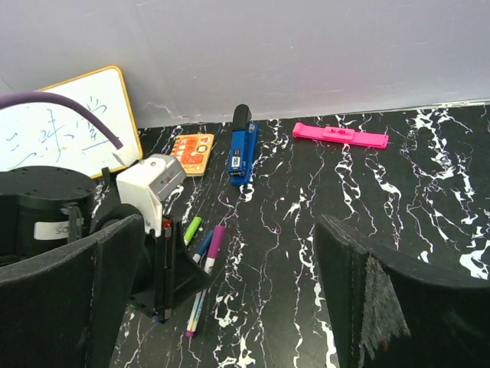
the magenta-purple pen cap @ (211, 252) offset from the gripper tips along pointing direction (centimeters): 10.6
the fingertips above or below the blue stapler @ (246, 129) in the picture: below
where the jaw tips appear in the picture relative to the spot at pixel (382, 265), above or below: above
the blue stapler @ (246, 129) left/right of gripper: right
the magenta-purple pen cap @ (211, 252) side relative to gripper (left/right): left
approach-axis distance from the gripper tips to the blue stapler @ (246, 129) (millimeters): 329
